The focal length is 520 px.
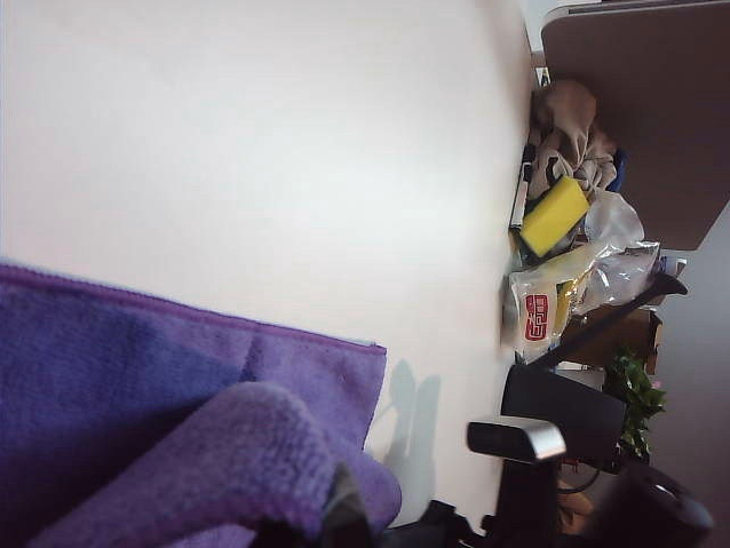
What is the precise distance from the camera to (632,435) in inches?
53.32

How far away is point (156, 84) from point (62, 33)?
0.109 ft

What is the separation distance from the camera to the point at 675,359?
2185mm

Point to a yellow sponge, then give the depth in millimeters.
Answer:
(554,213), 736 millimeters

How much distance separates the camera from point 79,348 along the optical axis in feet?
0.526

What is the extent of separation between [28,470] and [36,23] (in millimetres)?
124

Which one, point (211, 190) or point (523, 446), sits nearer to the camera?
point (211, 190)

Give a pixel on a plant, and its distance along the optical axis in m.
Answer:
(634, 392), 1.400 m

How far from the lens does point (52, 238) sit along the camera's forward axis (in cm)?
15.0

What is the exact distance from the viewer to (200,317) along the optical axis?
0.665ft

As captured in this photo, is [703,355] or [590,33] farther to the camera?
[703,355]

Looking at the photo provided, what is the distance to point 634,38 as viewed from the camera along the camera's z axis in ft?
2.092

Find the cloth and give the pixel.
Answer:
[171, 388]

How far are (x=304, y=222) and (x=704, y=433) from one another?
244.7 cm

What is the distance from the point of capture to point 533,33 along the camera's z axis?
2.324ft

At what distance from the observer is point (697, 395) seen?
2.154 meters

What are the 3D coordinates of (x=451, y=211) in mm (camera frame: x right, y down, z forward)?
(80, -58, 479)

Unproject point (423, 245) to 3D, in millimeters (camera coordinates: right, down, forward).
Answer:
(48, -23, 422)

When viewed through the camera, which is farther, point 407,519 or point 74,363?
point 407,519

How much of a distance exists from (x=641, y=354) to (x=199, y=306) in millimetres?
1523
